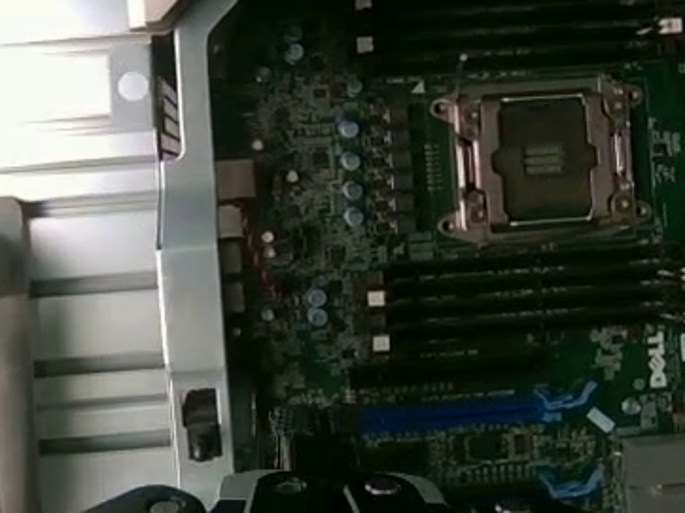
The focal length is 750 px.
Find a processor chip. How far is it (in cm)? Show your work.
Position in the image: (540, 146)
Opposite edges: (455, 168), (631, 153)
Size in pixels = sqrt((631 - 455)**2 + (168 - 153)**2) = 177 px
Actual size ~ 8.4 cm
Distance from the camera = focal length * actual size / size in pixels = 750 * 8.4 / 177 = 35.6 cm
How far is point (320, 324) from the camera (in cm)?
34.6
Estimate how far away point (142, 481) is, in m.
0.370
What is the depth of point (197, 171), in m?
0.219
